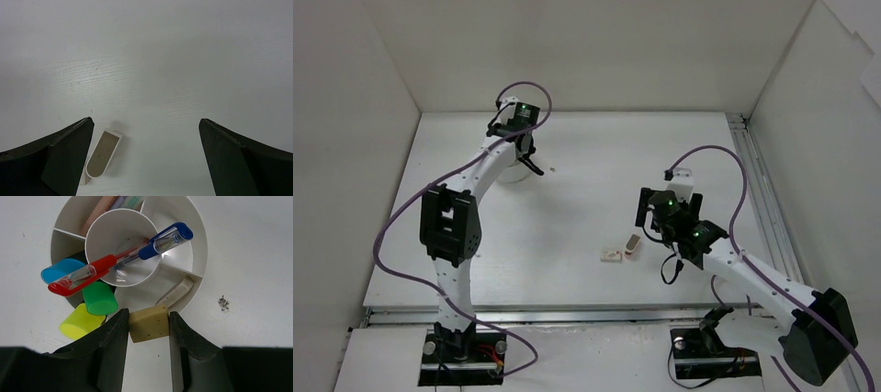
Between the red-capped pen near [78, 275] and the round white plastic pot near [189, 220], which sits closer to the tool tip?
The red-capped pen
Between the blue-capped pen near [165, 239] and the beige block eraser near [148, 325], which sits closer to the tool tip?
The beige block eraser
